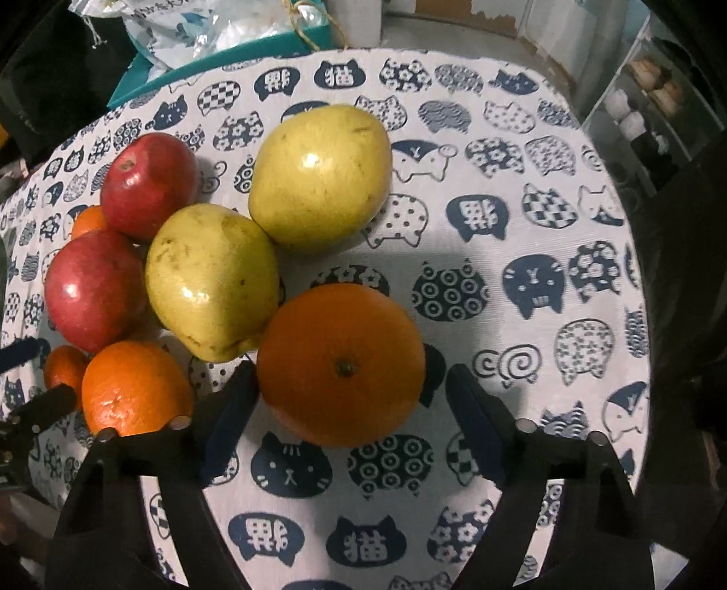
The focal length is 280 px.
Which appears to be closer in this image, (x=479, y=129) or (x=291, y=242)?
(x=291, y=242)

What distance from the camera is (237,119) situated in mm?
176

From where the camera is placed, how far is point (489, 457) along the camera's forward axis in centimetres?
7.1

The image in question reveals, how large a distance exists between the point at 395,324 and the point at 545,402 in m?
0.103

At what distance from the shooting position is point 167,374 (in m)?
0.105

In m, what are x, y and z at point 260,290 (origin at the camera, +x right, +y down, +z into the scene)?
(-0.041, -0.002, 0.108)

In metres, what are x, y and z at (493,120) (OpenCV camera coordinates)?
(0.099, -0.131, 0.168)

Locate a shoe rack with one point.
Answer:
(649,115)

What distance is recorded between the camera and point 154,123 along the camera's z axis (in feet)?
0.563

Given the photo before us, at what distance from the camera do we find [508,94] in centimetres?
16.9

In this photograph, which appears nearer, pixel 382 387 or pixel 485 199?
pixel 382 387

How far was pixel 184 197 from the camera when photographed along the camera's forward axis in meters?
0.138

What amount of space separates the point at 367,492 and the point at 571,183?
0.739 ft

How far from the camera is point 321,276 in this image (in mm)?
152

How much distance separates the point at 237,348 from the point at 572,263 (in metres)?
0.182

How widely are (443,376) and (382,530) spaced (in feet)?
0.287

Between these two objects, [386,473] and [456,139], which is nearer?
[386,473]

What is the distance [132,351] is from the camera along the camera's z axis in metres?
0.098
